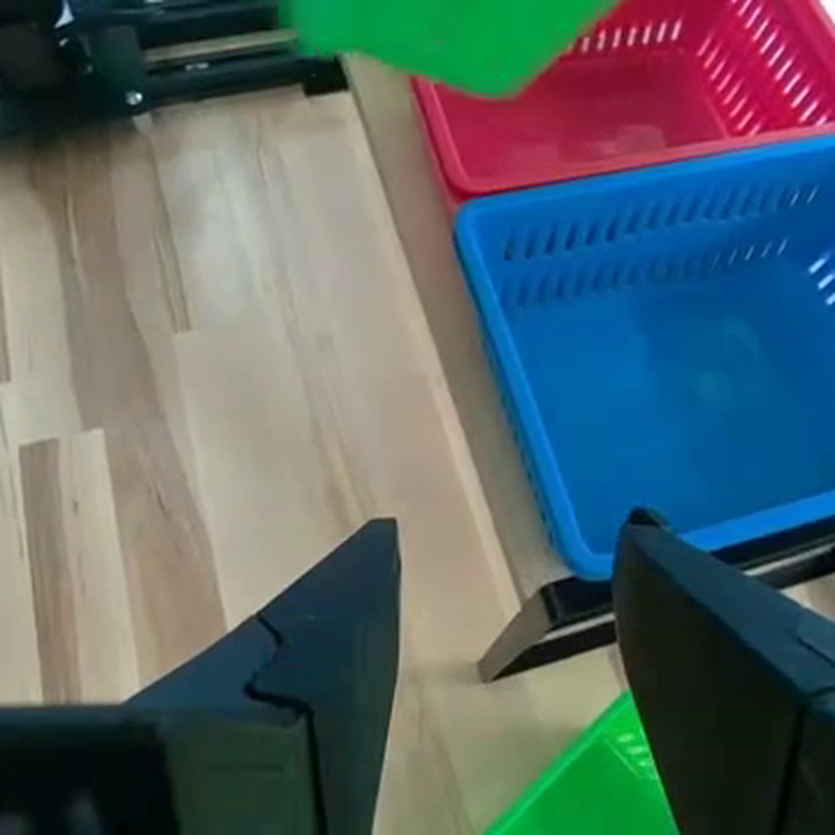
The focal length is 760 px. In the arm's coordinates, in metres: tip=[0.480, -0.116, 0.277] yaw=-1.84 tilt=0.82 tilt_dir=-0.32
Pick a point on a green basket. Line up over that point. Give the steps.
Green basket: at (599, 792)
Going straight down, the gripper lands at: (431, 716)
Gap right in the image ≈ 0.080 m
Gap up in the image ≈ -0.033 m
Image right, in the arm's axes = (cos(yaw), sin(yaw)) = (cos(-1.84), sin(-1.84)) = (-0.266, -0.964)
Image up, in the arm's axes = (-sin(yaw), cos(yaw)) = (0.964, -0.266)
Move = gap right × image right + gap up × image up = 0.080 × (-0.266, -0.964) + (-0.033) × (0.964, -0.266) = (-0.053, -0.068) m
Goal = tip + move = (0.480, -0.116) + (-0.053, -0.068) = (0.427, -0.184) m
Length of the move = √((-0.053)² + (-0.068)²) = 0.086 m
Lined up before moving (within 0.02 m)? 0.086 ≥ 0.02, so no
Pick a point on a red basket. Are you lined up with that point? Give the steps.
Red basket: at (696, 77)
Going straight down, the gripper lands at: (431, 716)
Gap right in the image ≈ 0.125 m
Gap up in the image ≈ 0.295 m
Image right, in the arm's axes = (cos(yaw), sin(yaw)) = (cos(-1.84), sin(-1.84)) = (-0.266, -0.964)
Image up, in the arm's axes = (-sin(yaw), cos(yaw)) = (0.964, -0.266)
Move = gap right × image right + gap up × image up = 0.125 × (-0.266, -0.964) + 0.295 × (0.964, -0.266) = (0.251, -0.199) m
Goal = tip + move = (0.480, -0.116) + (0.251, -0.199) = (0.731, -0.315) m
Length of the move = √(0.251² + (-0.199)²) = 0.320 m
Lined up (within 0.02 m)? 0.320 ≥ 0.02, so no
